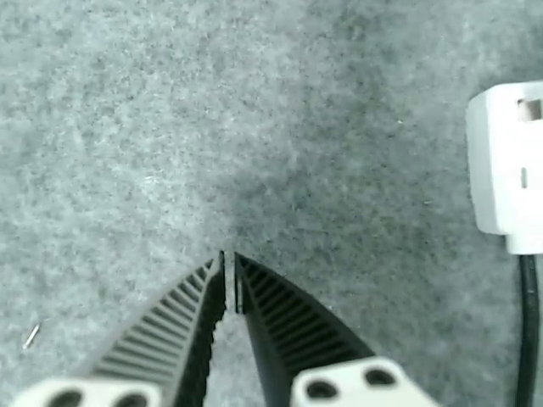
Out of the surface at (22, 131) and the white slotted block at (506, 161), which one is the farther away? -> I think the surface at (22, 131).
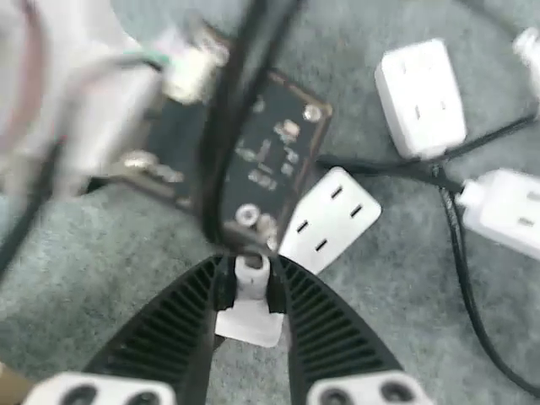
Out of the surface at (294, 327) and the white outlet socket at (329, 221), which one is the farther away? -> I think the white outlet socket at (329, 221).
